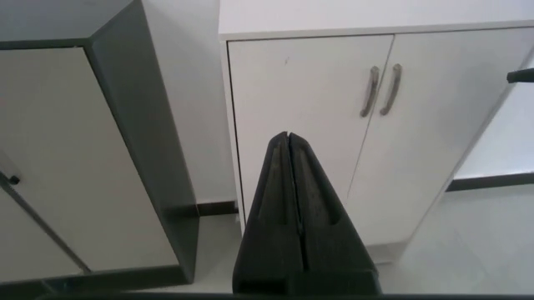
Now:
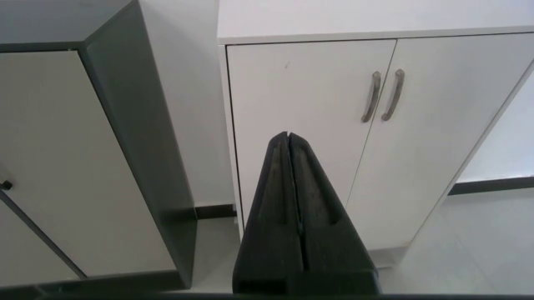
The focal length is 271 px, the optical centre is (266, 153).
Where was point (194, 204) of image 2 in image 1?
[196, 201]
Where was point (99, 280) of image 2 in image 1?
[103, 275]
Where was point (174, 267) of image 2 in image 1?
[177, 262]
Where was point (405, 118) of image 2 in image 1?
[403, 113]
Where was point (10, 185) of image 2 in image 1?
[17, 180]
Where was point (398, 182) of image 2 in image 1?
[397, 176]
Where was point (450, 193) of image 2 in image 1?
[447, 190]
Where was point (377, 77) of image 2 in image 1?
[375, 71]
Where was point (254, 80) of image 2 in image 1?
[255, 75]
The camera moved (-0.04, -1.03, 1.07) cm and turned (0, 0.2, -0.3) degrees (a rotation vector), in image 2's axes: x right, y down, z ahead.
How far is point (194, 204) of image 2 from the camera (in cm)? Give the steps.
In image 1: (196, 201)
Lens distortion: small
Corrected for the turn = (196, 201) rotated by (0, -0.2, 0.3) degrees = (195, 201)
Parallax in y = 201 - 204 = -3 px, too small to triangulate
Estimated depth ≈ 108.2 cm
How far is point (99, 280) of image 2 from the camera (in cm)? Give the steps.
In image 1: (103, 275)
Lens distortion: small
Corrected for the turn = (103, 275) rotated by (0, -0.2, 0.3) degrees = (101, 274)
Parallax in y = 274 - 280 = -6 px, too small to triangulate
Estimated depth ≈ 82.3 cm
